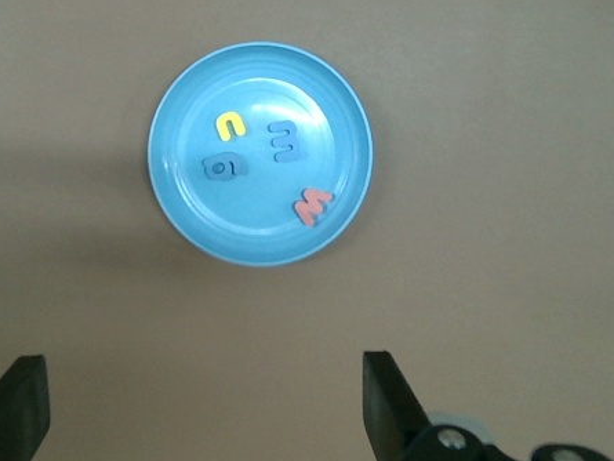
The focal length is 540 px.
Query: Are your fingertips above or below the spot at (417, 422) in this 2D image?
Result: Above
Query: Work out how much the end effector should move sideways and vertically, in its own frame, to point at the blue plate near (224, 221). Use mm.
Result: 2 mm to the left; 31 mm down
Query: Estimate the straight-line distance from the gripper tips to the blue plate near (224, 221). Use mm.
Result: Approx. 331 mm
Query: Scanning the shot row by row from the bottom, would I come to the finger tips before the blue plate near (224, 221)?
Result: Yes
